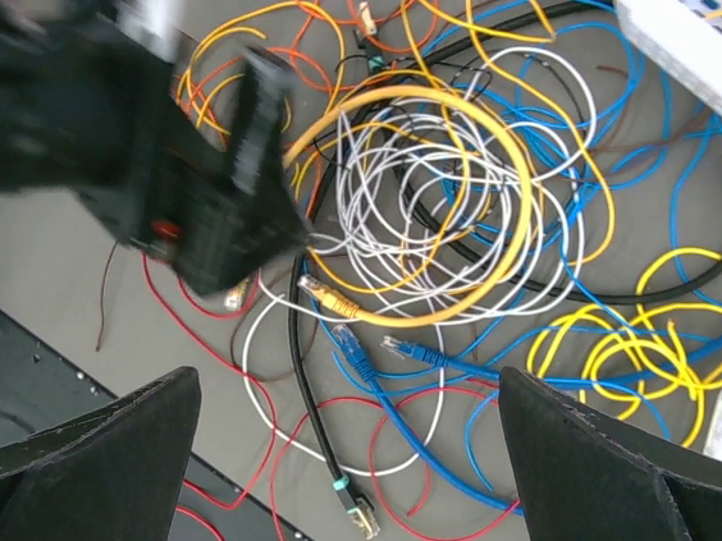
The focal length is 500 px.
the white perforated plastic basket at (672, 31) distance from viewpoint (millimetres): 209
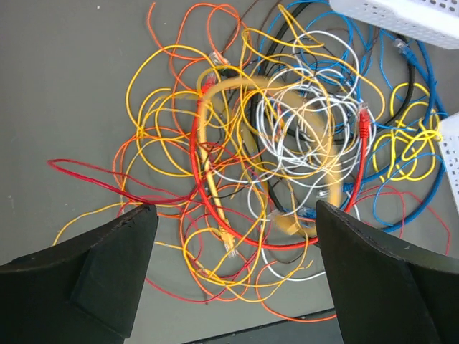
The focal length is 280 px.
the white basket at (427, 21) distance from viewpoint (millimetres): 262
